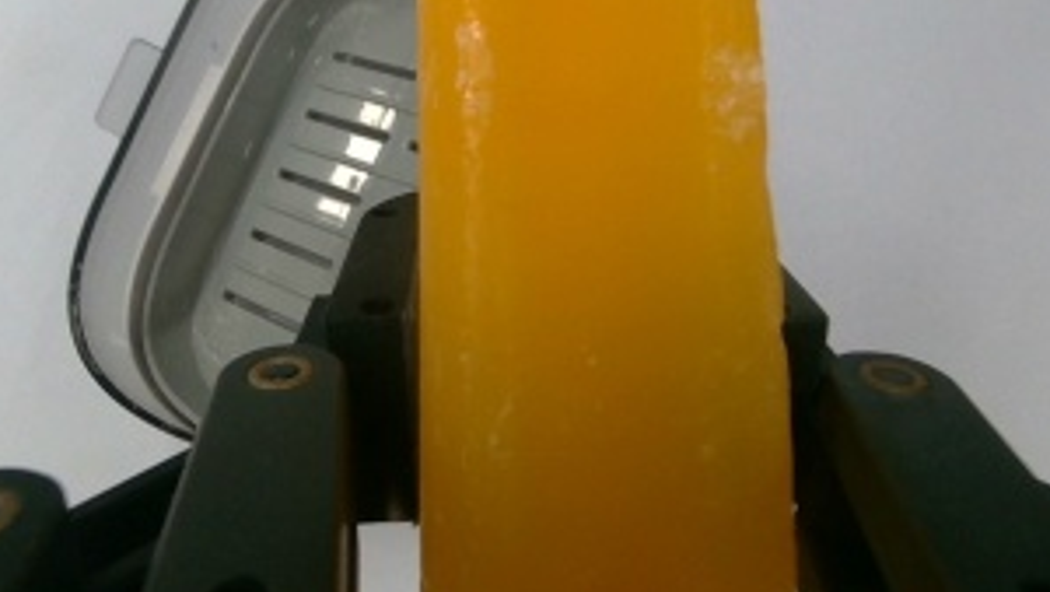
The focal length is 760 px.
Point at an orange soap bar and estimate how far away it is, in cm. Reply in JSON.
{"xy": [610, 453], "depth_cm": 7.1}
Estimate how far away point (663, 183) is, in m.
0.074
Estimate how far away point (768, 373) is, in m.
0.072
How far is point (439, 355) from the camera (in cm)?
7.3
